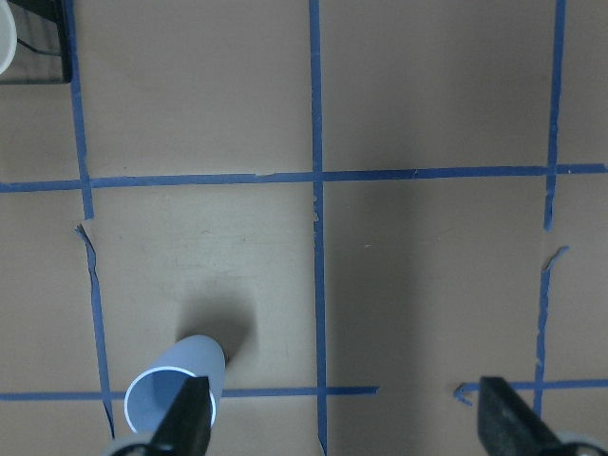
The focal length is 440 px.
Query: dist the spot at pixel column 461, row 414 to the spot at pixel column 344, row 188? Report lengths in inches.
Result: 11.3 inches.
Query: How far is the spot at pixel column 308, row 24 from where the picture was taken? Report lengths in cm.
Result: 42.9 centimetres.
